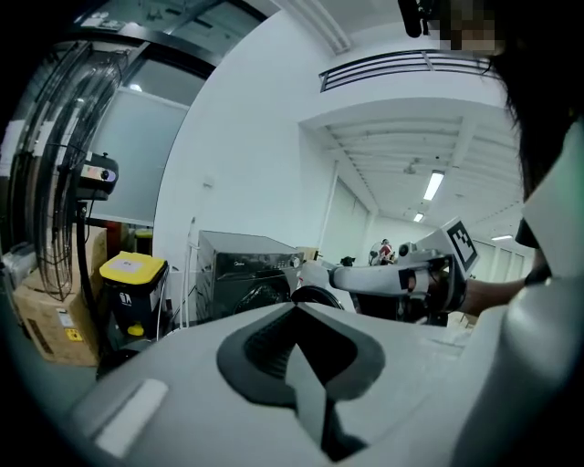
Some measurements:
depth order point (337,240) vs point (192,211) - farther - point (337,240)
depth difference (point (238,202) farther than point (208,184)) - 0.24 m
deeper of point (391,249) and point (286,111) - point (391,249)
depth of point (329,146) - 1.96 m
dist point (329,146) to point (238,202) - 1.74 m
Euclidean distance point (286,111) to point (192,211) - 1.54 m
